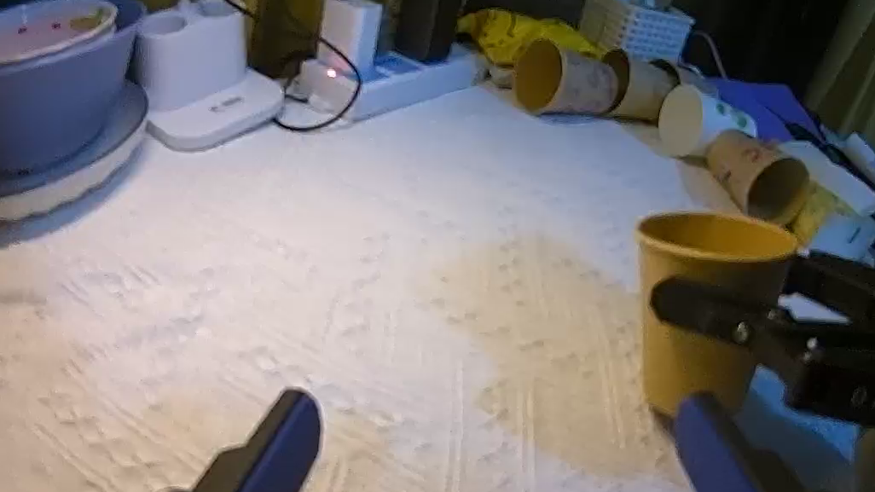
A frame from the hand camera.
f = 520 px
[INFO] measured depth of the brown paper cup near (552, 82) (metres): 0.48
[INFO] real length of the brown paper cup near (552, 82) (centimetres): 10
